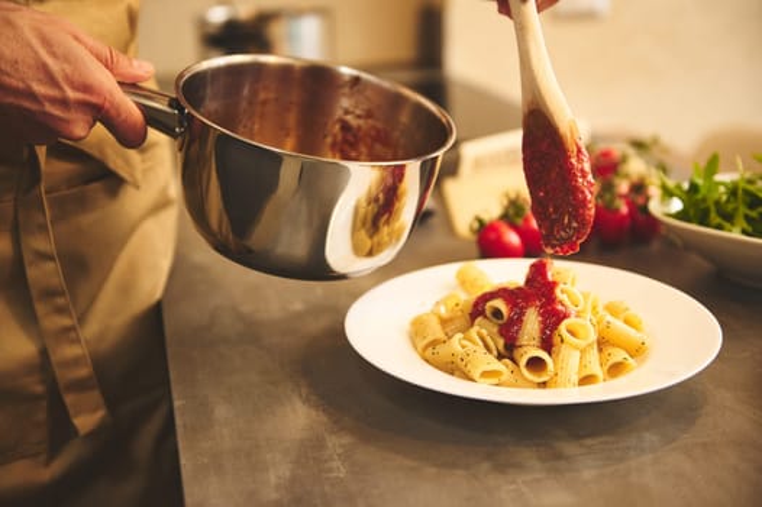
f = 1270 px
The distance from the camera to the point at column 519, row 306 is 900mm.
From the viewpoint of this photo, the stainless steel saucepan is 821mm away.
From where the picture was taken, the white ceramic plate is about 953mm away.
